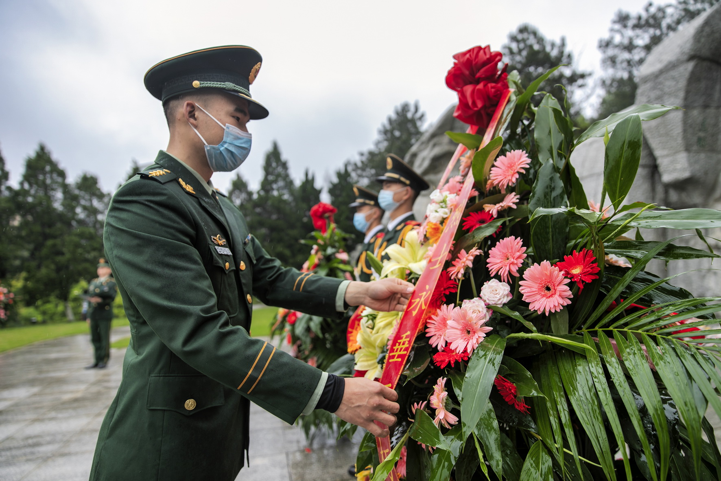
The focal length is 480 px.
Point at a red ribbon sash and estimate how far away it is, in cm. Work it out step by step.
Position in the image: (427, 281)
Endpoints: (387, 477), (508, 90)
Apparent span = sqrt((508 - 387)^2 + (477 - 90)^2) = 405 px
Physical span ≈ 90.3 cm
Distance = focal length * physical span / apparent span = 480 * 90.3 / 405 = 107.0 cm
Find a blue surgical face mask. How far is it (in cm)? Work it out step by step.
Position in the image: (226, 147)
Endpoints: (197, 104), (237, 168)
Apparent span = sqrt((237 - 197)^2 + (168 - 104)^2) = 75 px
Physical span ≈ 19.2 cm
Distance = focal length * physical span / apparent span = 480 * 19.2 / 75 = 122.9 cm
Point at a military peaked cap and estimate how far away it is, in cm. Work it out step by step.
Position in the image: (208, 73)
Endpoints: (145, 75), (257, 73)
Apparent span = sqrt((257 - 145)^2 + (75 - 73)^2) = 112 px
Physical span ≈ 28.2 cm
Distance = focal length * physical span / apparent span = 480 * 28.2 / 112 = 120.9 cm
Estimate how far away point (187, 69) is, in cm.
120.1
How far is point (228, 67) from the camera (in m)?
1.235
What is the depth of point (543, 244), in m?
0.944
